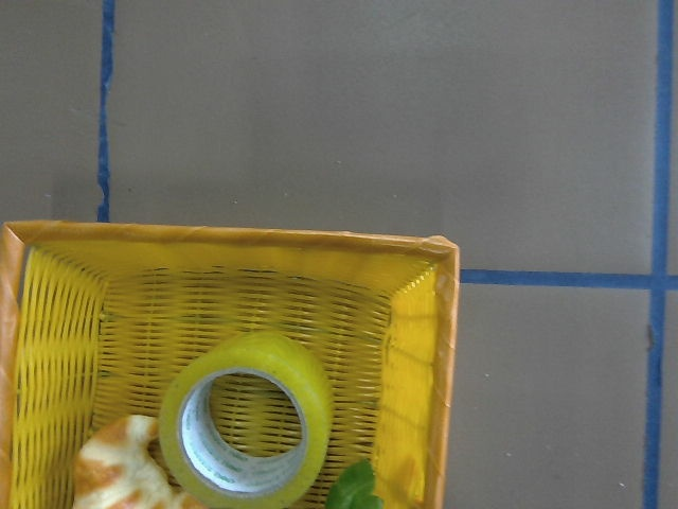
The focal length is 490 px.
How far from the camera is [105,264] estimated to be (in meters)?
0.345

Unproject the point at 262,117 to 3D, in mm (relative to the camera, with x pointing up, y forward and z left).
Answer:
(101, 366, 58)

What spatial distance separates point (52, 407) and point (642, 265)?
42.1 cm

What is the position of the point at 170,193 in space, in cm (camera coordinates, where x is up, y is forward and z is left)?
(4.5, 37.2, 12.9)

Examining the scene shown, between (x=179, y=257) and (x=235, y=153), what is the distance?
0.091m

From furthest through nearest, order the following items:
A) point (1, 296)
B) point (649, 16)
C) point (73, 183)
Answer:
point (73, 183) > point (649, 16) > point (1, 296)

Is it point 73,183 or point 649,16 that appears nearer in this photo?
point 649,16

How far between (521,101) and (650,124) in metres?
0.089

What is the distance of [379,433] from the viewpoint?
1.141 ft

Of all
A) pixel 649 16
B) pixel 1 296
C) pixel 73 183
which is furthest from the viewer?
pixel 73 183

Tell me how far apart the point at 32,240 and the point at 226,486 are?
0.202 meters

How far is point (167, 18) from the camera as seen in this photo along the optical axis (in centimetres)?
37.3

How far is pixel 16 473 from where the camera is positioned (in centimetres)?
31.5

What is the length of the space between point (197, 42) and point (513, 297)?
0.984ft

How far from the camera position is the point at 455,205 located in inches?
13.87

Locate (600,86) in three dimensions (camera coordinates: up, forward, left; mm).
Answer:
(116, 342, -182)

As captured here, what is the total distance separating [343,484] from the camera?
0.340 m

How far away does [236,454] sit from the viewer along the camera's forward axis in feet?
1.156

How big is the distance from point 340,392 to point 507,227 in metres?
0.168

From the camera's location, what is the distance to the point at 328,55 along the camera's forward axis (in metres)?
0.361

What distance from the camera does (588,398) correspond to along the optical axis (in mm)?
343

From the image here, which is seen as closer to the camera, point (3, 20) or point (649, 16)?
point (649, 16)

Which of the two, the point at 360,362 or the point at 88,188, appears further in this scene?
the point at 88,188
